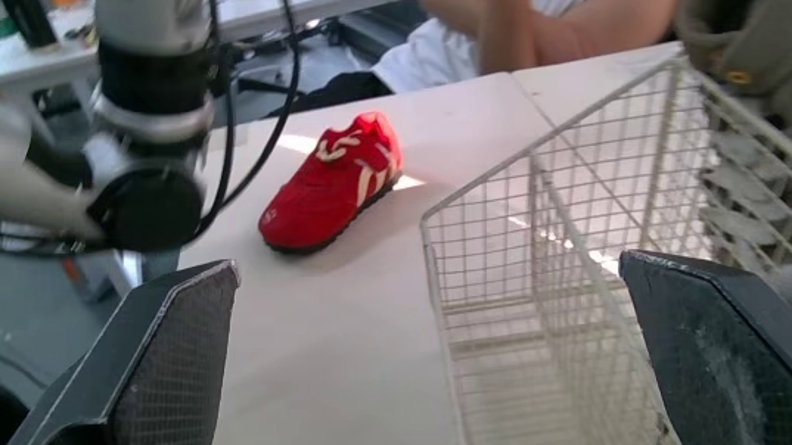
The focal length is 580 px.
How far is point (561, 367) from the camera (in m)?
0.374
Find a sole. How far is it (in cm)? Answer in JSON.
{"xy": [390, 186], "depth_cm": 54.2}
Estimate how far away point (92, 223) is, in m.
0.341
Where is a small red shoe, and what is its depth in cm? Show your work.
Pixel: (354, 165)
Edge pixels: (266, 243), (393, 130)
Apparent size = √((393 - 266)² + (243 - 130)²) = 170 px
Actual size ≈ 15.4 cm
Depth = focal length · actual size / apparent size = 580 · 15.4 / 170 = 52.5 cm
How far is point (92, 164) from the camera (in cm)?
33.8
